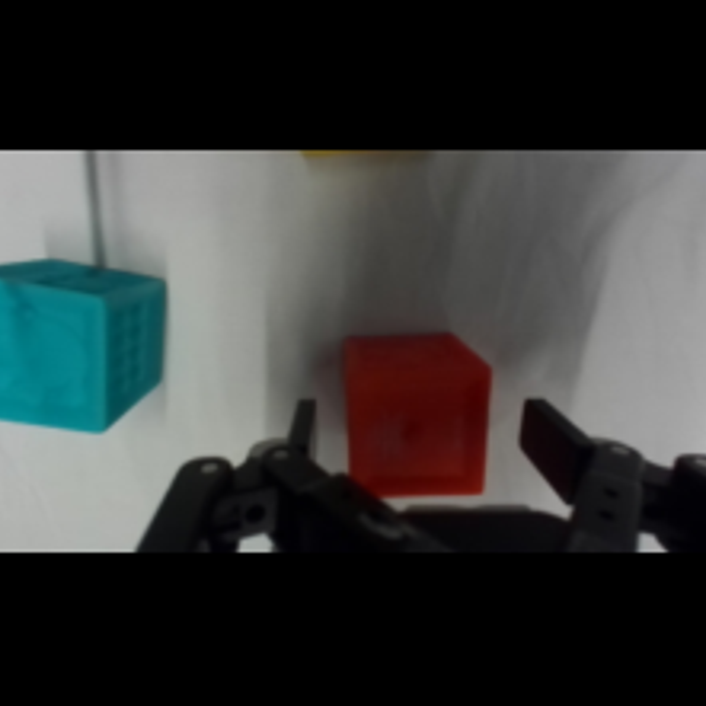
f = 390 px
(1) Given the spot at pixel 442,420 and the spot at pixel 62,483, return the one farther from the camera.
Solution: Of the two, the spot at pixel 442,420 and the spot at pixel 62,483, the farther is the spot at pixel 62,483.
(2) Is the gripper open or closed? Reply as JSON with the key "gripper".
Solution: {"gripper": "open"}
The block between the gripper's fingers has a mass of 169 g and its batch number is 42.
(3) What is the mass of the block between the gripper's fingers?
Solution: 169 g
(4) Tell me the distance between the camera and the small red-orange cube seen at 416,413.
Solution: The distance from the camera to the small red-orange cube seen at 416,413 is 149 mm.
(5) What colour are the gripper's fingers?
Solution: Black
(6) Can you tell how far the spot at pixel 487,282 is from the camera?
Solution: The distance between the lens and the spot at pixel 487,282 is 186 mm.
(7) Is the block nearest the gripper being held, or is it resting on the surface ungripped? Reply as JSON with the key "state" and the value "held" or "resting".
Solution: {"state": "resting"}
